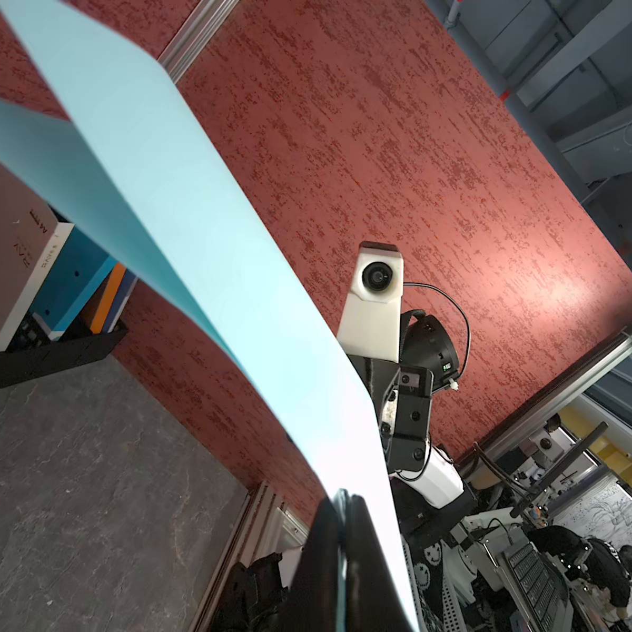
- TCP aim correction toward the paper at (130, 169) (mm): left by 36 and up by 81
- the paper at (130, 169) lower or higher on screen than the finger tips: higher
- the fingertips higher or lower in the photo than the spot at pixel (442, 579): higher
